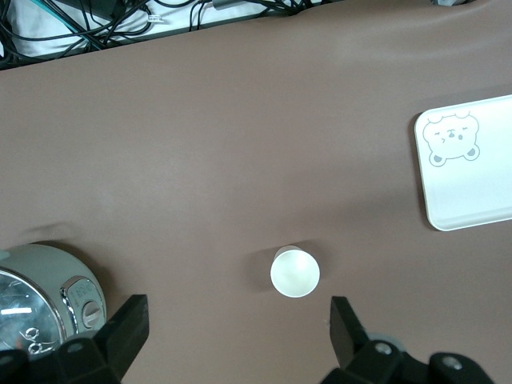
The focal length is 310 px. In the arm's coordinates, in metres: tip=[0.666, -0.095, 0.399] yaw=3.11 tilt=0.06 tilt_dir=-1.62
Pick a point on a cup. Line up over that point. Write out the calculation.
Cup: pixel (296, 270)
Going straight down, the gripper lands at: (253, 224)
Error right in the picture ≈ 0.068 m
Error up in the picture ≈ -0.065 m
Picture right, in the arm's axes = (cos(yaw), sin(yaw)) = (cos(3.11), sin(3.11)) = (-1.000, 0.032)
Picture up, in the arm's axes = (-sin(yaw), cos(yaw)) = (-0.032, -1.000)
Move = error right × picture right + error up × picture up = 0.068 × (-1.000, 0.032) + (-0.065) × (-0.032, -1.000) = (-0.066, 0.067) m
New position = tip + move = (0.666, -0.095) + (-0.066, 0.067) = (0.600, -0.028) m
Length of the move = √((-0.066)² + 0.067²) = 0.094 m
Lined up before the move (within 0.02 m)? 0.094 ≥ 0.02, so no
